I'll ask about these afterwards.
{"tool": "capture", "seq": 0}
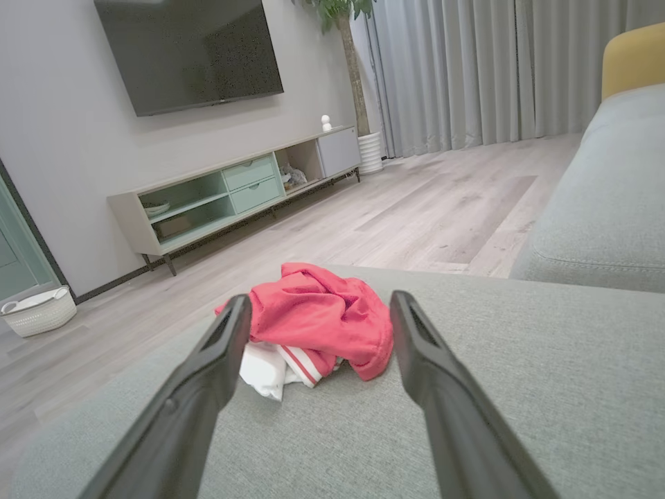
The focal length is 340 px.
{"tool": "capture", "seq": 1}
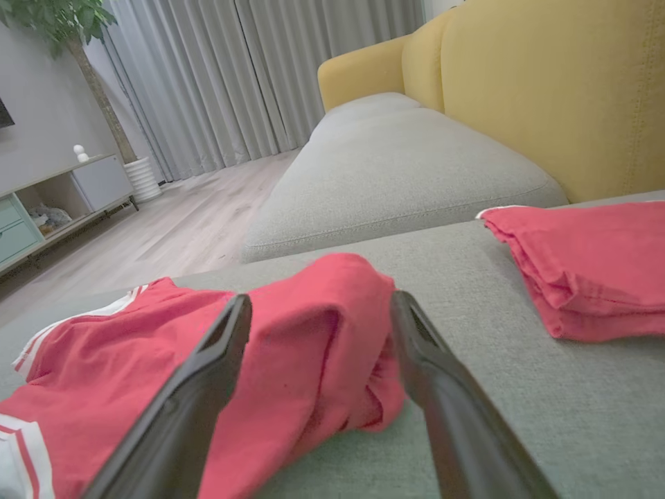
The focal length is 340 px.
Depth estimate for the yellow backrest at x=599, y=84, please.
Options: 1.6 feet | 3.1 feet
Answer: 1.6 feet
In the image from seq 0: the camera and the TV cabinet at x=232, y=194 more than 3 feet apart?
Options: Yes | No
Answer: Yes
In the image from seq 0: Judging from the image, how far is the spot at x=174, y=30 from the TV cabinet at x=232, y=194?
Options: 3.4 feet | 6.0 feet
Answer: 3.4 feet
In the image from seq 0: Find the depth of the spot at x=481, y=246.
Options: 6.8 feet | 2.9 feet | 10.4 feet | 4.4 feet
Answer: 4.4 feet
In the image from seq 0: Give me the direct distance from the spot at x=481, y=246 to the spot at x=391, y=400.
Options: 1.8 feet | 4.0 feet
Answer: 4.0 feet
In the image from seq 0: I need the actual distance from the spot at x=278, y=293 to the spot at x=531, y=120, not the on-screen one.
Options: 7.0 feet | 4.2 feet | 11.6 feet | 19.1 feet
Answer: 11.6 feet
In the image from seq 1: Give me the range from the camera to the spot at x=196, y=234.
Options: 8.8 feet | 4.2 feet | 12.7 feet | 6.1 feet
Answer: 6.1 feet
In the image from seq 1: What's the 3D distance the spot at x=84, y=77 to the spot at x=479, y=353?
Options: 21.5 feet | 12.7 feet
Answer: 12.7 feet
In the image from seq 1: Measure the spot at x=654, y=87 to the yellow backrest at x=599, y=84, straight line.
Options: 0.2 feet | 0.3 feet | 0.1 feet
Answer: 0.2 feet
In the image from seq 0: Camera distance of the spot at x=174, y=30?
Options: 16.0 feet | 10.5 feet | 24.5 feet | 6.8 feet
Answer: 6.8 feet
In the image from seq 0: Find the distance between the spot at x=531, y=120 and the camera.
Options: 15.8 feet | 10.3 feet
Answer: 10.3 feet
